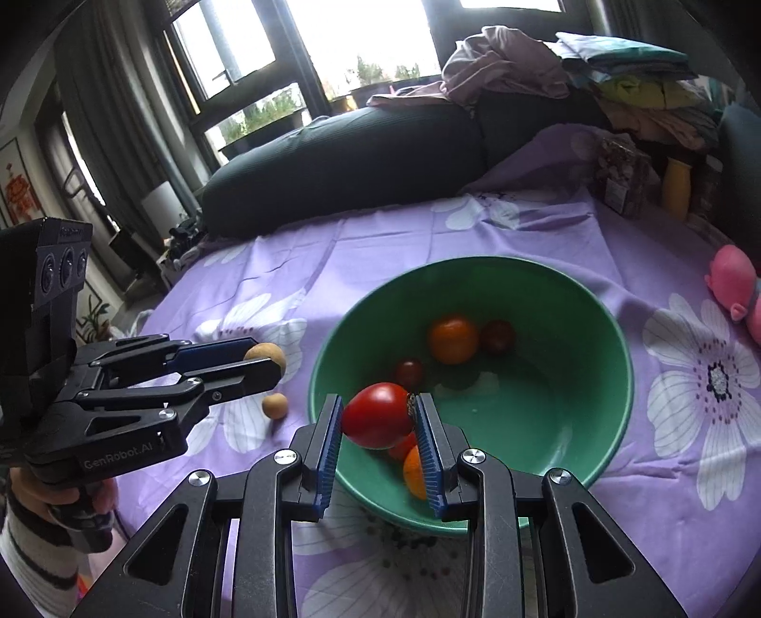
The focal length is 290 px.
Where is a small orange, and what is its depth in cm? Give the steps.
Pixel: (453, 335)
Edge pixels: (427, 339), (478, 339)
Apparent span = 478 - 427 = 51 px
Real span ≈ 4.3 cm
Depth = focal length · real span / apparent span = 290 · 4.3 / 51 = 24.5 cm
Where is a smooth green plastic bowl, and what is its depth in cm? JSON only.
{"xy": [542, 406], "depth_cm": 19.4}
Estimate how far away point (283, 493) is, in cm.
6.7
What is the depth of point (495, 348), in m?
0.233
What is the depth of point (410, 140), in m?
0.487
